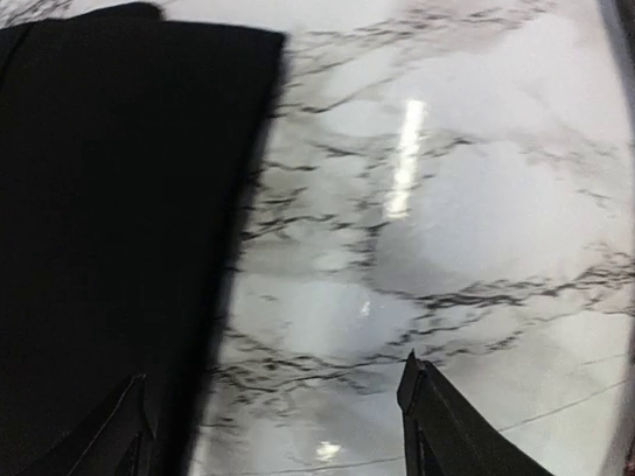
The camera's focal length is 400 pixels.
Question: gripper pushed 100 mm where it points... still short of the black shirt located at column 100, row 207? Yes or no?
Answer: no

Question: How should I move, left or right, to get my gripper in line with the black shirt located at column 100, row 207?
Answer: Left, that's it.

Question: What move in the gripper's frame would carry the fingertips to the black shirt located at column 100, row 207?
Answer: Go 61 mm to the left, 21 mm up and 63 mm forward.

